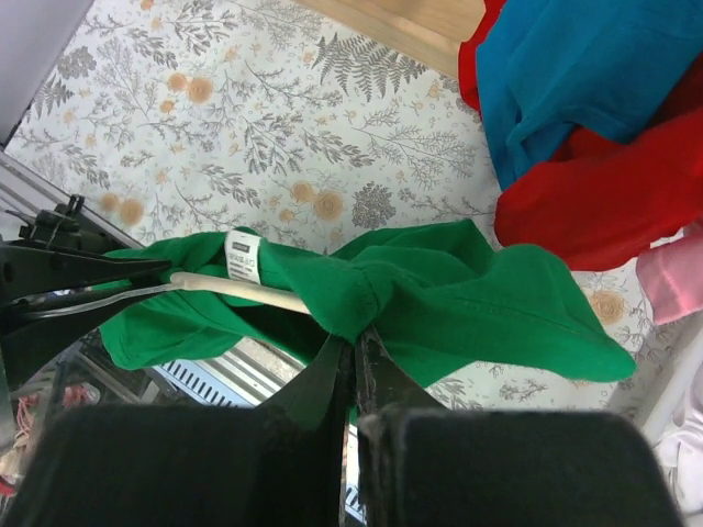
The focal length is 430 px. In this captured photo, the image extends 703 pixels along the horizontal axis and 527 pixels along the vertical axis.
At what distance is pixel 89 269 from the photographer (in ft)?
0.677

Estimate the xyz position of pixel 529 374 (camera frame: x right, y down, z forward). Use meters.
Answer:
(0.208, 0.127, 0.509)

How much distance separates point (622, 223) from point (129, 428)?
0.312 m

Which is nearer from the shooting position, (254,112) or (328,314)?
(328,314)

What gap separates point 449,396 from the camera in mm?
521

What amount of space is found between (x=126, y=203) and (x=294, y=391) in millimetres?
638

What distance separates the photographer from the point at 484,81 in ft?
1.637

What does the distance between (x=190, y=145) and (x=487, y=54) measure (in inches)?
16.27

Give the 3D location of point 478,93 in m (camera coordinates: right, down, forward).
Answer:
(0.149, -0.212, 0.519)

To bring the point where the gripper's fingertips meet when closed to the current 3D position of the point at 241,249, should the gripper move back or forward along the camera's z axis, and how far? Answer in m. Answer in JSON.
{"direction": "forward", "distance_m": 0.068}

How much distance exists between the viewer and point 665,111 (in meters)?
0.264

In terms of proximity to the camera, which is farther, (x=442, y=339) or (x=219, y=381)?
(x=219, y=381)

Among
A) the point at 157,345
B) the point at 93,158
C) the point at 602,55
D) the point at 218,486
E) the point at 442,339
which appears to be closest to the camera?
the point at 218,486

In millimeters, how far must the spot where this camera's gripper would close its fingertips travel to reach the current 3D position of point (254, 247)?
84

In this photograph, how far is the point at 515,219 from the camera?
397 mm

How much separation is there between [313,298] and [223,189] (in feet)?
1.689

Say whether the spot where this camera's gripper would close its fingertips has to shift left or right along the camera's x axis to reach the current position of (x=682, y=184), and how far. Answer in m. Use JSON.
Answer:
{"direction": "right", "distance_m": 0.166}

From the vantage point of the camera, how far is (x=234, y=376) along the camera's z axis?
569 mm

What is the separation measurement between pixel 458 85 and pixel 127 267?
1.571 feet

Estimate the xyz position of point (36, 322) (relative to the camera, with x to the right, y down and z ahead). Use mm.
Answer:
(-129, 22, 172)

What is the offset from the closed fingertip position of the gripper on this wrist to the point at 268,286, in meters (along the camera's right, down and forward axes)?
(-0.043, -0.010, 0.065)

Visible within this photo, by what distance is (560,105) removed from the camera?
28.7cm

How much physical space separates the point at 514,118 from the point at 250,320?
40.1 centimetres

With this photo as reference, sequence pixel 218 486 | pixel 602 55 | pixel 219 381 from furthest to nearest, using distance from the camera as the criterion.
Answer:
pixel 219 381
pixel 602 55
pixel 218 486

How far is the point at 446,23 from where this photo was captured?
1.846ft

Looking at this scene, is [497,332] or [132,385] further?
[132,385]

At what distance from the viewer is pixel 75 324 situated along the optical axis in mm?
196
